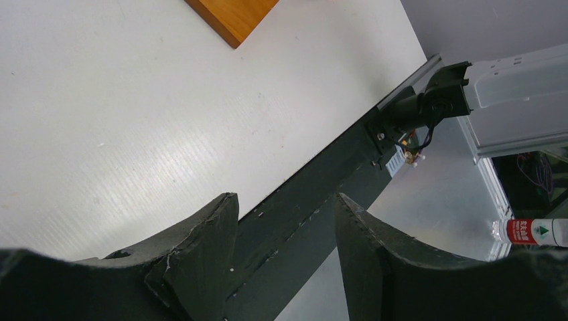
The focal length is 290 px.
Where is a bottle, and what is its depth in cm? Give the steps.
Pixel: (529, 232)
Edge pixels: (530, 219), (530, 244)
Size in pixels = 244 - 219 = 25 px
Physical size ≈ 6.1 cm
Depth = focal length · physical size / size in pixels = 290 · 6.1 / 25 = 70.8 cm
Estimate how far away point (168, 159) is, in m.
0.318
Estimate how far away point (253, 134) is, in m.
0.385
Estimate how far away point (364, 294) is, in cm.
8.8
